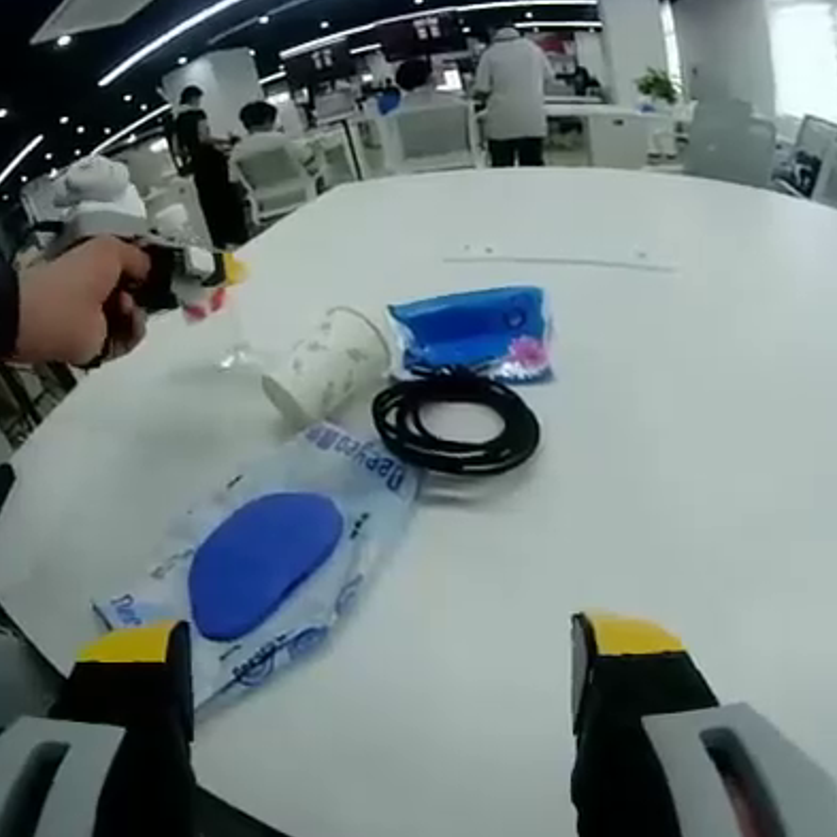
Need to know the nearer one: the blue disc or the blue packet.
Answer: The blue disc
Find the true width of the tipped paper cup. No need to be exact. Don't use digits.
Answer: Six centimetres
Along the viewing direction, how far away is the tipped paper cup? No need to be exact. Don't use digits.
Answer: Thirty-two centimetres
What is the direct line distance between the blue packet at column 473, row 329 and the tipped paper cup at column 329, row 365? No need to be exact. Don't use digits.
Answer: Twelve centimetres
What is the maximum extent of the tipped paper cup? No need to be exact. Don't use digits.
Answer: Ten centimetres
